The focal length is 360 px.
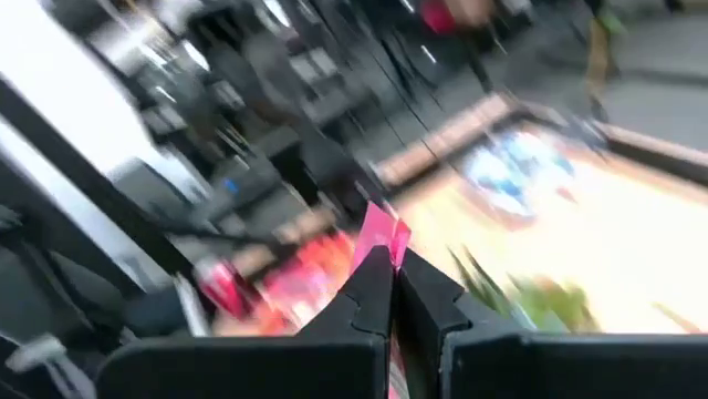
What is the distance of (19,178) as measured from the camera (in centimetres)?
197.4

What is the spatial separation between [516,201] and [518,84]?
295.5 centimetres

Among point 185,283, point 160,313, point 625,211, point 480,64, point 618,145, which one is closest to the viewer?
point 625,211

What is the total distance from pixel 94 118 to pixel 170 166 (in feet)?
2.253

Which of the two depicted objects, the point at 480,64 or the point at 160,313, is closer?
the point at 160,313

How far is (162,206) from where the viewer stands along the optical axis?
3245mm

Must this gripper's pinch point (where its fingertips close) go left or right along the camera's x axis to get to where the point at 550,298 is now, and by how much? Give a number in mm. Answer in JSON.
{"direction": "right", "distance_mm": 146}

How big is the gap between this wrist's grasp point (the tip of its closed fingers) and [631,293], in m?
0.349

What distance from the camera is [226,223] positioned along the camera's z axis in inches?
45.62

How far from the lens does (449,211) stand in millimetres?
604

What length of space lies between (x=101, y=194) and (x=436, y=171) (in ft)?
2.018

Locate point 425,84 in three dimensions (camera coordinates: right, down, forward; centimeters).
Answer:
(67.0, -119.1, 373.2)

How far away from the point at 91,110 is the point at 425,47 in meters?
3.062

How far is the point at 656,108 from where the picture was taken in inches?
75.02

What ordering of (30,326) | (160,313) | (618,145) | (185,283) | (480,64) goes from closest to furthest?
(618,145), (185,283), (30,326), (160,313), (480,64)

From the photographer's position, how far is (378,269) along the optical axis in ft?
0.284

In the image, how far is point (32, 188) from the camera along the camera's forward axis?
200.7 cm

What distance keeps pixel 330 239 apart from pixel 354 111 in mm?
553

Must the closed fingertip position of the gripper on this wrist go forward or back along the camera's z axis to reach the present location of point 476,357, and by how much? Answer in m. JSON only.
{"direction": "back", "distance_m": 0.061}

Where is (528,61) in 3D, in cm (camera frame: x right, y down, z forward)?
(156.0, -128.4, 332.7)

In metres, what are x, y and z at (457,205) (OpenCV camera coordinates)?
(0.163, 0.010, 0.607)

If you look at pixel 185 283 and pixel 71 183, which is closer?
pixel 71 183

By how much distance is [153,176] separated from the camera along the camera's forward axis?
10.492 ft

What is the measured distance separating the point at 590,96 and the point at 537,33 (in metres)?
1.453

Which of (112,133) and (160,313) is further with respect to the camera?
(112,133)

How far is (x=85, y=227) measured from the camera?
7.122 feet

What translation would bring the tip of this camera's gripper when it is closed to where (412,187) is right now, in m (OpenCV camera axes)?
(0.092, -0.042, 0.616)
